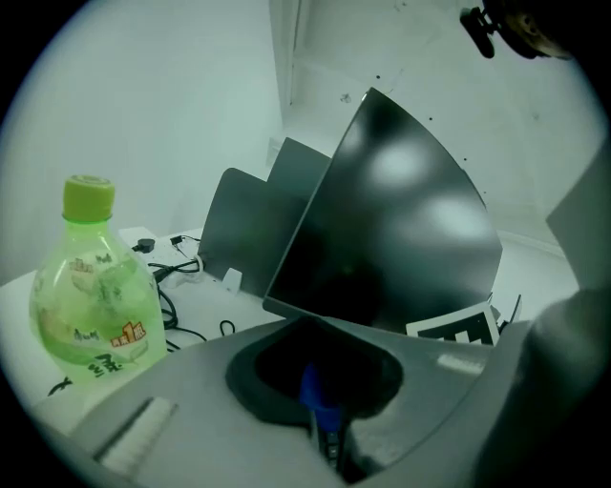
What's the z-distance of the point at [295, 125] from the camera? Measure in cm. Approximately 254.9 centimetres
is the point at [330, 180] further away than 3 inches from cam Yes
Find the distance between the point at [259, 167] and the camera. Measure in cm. Approximately 247.0 centimetres
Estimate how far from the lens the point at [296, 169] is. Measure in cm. Approximately 43.4 centimetres
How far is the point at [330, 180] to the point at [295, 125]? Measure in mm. Approximately 3475 millimetres
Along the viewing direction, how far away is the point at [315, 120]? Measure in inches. Approximately 100.0 inches
